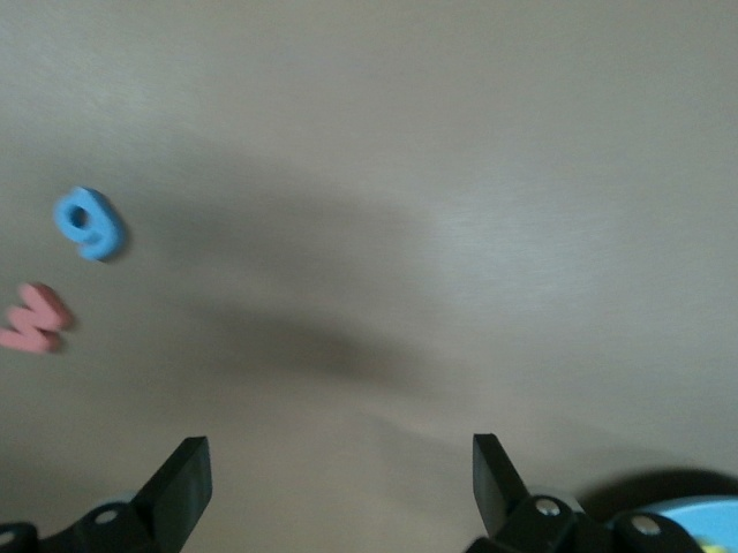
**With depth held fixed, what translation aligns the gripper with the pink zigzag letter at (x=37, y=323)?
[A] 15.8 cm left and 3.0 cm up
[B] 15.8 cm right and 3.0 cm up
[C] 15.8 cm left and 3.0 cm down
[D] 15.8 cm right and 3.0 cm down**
[A]

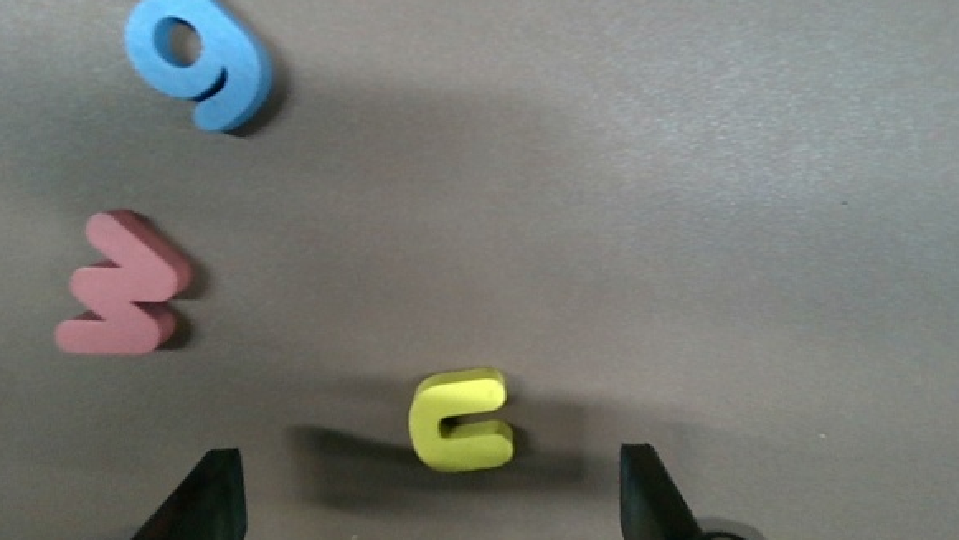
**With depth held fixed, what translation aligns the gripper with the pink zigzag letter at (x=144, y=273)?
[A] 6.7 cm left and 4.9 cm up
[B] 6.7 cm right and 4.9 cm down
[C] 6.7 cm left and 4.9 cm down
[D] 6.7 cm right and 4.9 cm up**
[A]

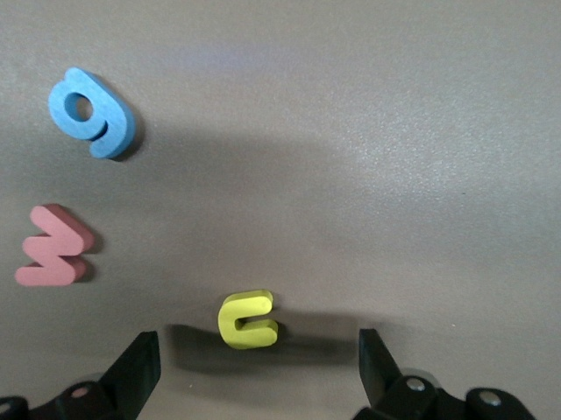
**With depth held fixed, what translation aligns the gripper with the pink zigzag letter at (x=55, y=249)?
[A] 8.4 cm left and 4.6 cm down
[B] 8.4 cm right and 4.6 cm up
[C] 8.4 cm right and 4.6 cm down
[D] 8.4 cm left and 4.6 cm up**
[D]

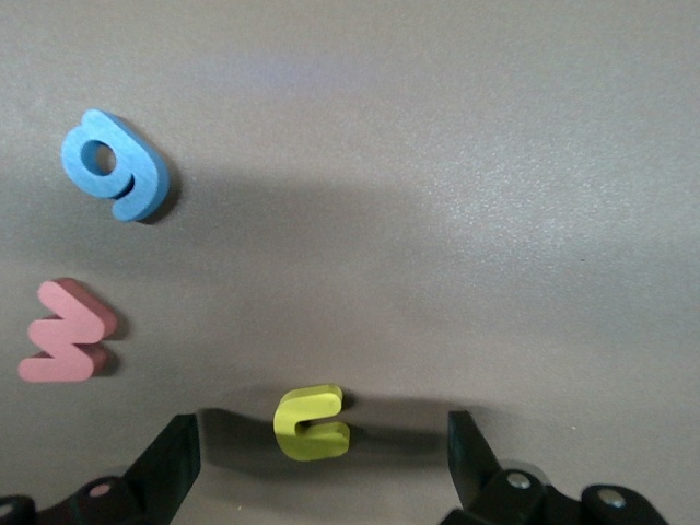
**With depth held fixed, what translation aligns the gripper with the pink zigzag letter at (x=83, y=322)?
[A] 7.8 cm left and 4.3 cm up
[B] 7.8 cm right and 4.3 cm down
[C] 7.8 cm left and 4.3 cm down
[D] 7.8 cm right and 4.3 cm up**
[A]

